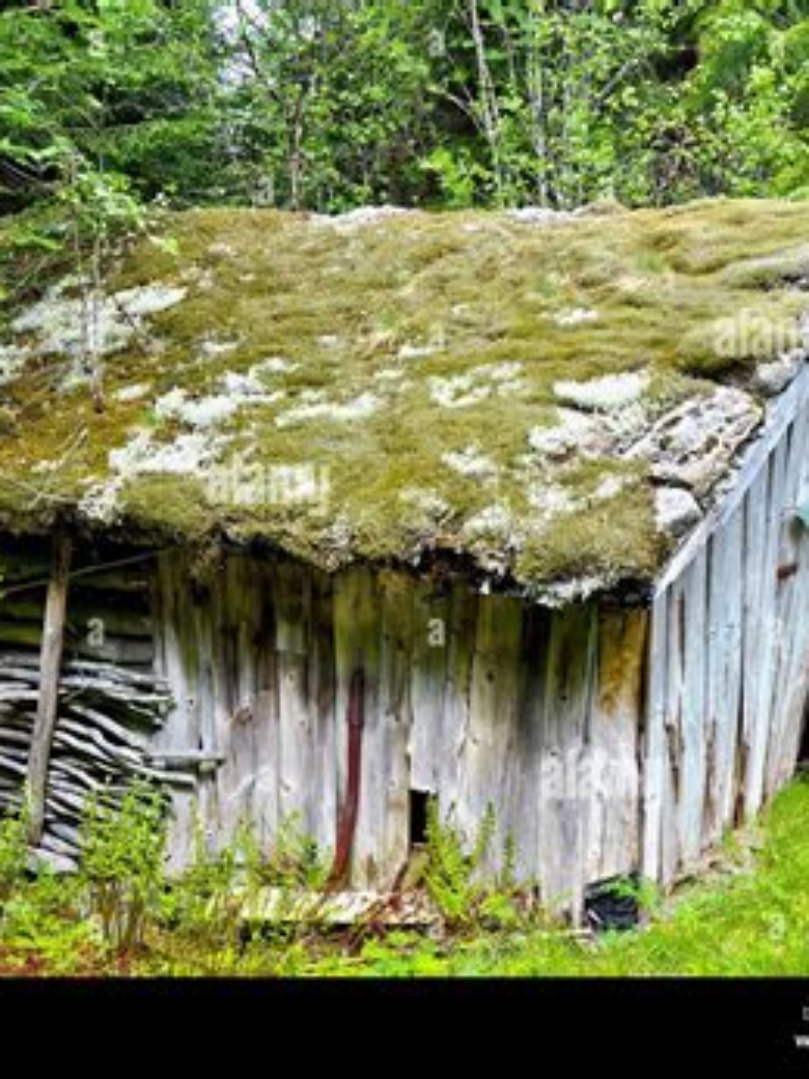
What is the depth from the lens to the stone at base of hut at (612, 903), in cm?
591.8
